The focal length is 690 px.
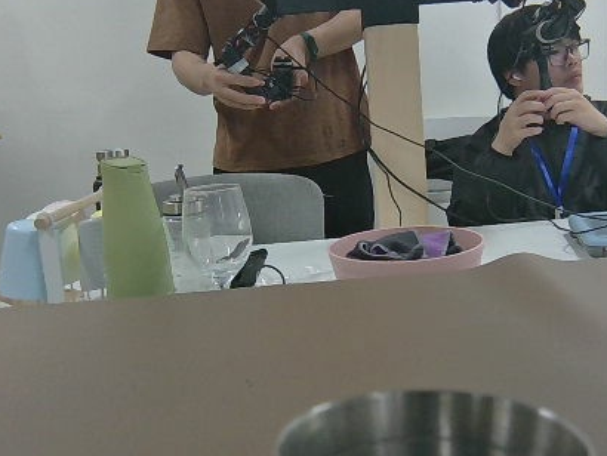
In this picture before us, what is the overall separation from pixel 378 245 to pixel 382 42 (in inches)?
21.07

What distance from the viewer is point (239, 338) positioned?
55.6 centimetres

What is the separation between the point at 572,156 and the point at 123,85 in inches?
66.57

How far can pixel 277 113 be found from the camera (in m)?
1.61

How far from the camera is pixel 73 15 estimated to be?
252.0cm

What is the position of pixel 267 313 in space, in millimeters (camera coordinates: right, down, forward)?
(-31, 75, 608)

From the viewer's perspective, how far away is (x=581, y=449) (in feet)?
0.89

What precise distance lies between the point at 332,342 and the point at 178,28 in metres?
1.30

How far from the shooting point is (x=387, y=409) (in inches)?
11.50

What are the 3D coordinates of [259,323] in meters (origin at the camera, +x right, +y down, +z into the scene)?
(-0.036, 0.080, 0.583)

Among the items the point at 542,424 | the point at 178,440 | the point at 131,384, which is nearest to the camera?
the point at 542,424

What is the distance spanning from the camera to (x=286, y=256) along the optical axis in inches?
50.20

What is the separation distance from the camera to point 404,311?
574 millimetres

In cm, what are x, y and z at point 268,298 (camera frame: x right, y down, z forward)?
(-3.2, 6.6, 65.2)

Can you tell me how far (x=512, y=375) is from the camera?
0.43 metres

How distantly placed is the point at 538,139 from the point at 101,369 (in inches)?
48.92

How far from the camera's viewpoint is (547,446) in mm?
269

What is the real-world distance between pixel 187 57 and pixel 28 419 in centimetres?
131.0

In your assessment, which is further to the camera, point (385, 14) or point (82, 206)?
point (385, 14)

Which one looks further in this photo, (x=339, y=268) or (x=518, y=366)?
(x=339, y=268)

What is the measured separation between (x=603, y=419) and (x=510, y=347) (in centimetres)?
11.5

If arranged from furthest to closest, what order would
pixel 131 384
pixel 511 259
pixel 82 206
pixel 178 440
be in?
1. pixel 82 206
2. pixel 511 259
3. pixel 131 384
4. pixel 178 440

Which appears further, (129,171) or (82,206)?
(82,206)
